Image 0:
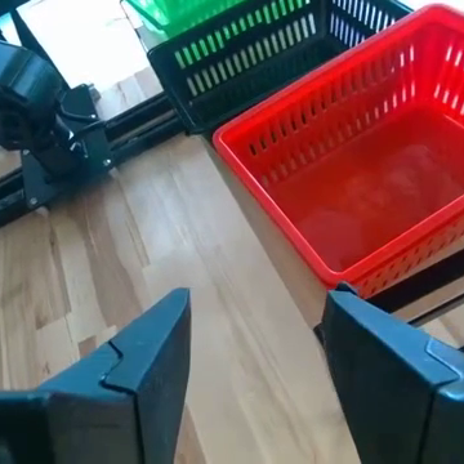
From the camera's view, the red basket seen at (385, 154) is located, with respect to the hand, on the right.
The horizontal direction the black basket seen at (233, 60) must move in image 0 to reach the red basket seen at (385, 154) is right.
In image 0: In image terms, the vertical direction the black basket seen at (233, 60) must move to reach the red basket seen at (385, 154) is down.
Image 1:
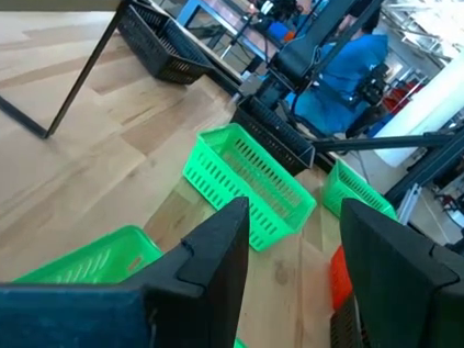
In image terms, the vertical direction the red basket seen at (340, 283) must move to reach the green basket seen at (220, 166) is up.
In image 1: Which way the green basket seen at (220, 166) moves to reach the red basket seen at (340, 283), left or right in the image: right.
